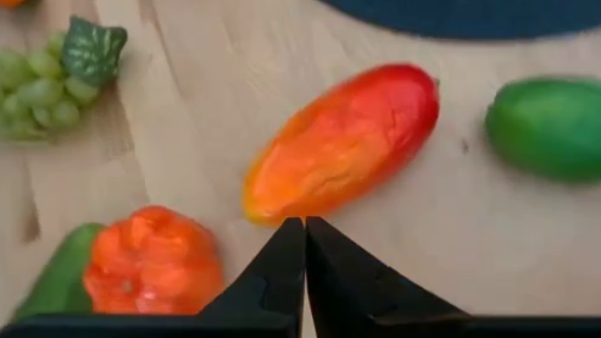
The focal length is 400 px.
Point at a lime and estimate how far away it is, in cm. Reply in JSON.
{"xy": [567, 127], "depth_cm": 17.4}
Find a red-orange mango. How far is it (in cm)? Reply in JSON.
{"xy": [341, 143], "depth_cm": 18.9}
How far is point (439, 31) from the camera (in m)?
0.240
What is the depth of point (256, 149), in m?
0.259
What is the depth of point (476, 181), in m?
0.220
